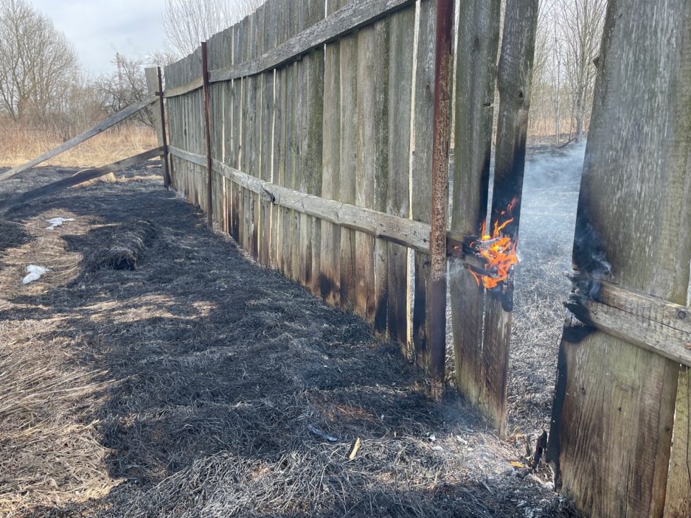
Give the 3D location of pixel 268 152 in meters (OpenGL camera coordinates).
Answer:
(-0.77, 1.07, -5.32)

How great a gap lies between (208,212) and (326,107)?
4422 millimetres

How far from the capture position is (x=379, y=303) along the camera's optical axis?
3406 millimetres

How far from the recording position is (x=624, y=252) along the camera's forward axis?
5.67ft

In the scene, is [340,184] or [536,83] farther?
[536,83]

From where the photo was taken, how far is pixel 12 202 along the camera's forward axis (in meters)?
8.67

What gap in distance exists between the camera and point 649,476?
1.69 meters

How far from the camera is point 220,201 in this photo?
7.53 meters

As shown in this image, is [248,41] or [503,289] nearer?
[503,289]

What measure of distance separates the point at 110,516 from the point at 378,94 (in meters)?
2.50

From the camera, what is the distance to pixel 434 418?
254 cm

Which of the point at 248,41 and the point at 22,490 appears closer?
the point at 22,490

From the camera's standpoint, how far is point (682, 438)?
5.16 feet

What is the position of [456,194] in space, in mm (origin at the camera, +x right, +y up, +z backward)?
(538, 316, -2581)

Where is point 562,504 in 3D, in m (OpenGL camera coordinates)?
(0.82, -0.93, -2.02)

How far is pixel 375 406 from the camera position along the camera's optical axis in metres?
2.64

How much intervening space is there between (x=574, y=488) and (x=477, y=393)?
2.06 ft

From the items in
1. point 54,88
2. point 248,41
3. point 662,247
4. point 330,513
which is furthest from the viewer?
point 54,88

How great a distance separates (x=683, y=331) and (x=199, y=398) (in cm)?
216

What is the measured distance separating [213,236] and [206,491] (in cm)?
548

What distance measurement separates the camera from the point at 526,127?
7.19 ft

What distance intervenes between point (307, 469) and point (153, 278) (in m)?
3.45

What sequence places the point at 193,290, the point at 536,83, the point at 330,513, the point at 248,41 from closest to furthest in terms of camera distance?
1. the point at 330,513
2. the point at 193,290
3. the point at 248,41
4. the point at 536,83
